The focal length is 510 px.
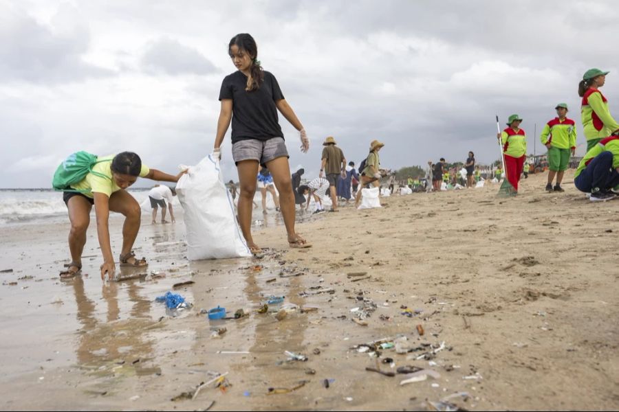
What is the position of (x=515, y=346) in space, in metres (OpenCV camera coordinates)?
(0.69, 0.47, 1.69)

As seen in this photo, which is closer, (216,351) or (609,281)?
(216,351)

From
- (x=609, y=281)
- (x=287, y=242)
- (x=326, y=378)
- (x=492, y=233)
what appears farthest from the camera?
(x=287, y=242)

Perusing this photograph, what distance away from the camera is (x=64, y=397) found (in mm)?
1555

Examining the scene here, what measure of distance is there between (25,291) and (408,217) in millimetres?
4641

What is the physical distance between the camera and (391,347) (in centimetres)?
175

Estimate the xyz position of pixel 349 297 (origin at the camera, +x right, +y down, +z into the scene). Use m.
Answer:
(0.20, 0.46, 2.53)

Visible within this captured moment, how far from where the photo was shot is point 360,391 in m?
1.44

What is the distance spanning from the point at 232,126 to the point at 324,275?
1979 mm

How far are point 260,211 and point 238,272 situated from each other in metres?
11.8

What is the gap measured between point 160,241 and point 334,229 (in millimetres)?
2748

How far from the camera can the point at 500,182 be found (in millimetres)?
24703

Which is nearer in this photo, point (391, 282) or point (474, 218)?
point (391, 282)

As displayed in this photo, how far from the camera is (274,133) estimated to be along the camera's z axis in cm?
454

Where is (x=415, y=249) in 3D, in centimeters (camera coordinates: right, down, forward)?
(79, 33, 378)

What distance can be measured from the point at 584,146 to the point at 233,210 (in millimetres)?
29021

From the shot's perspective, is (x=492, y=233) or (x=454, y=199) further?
(x=454, y=199)

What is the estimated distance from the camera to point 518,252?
3.26 metres

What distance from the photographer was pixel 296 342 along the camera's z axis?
191 cm

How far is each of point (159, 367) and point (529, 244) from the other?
269 cm

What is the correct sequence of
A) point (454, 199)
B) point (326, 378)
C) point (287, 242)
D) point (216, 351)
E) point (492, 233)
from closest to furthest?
point (326, 378), point (216, 351), point (492, 233), point (287, 242), point (454, 199)

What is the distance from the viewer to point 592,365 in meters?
1.51

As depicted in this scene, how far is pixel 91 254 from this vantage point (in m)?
5.81
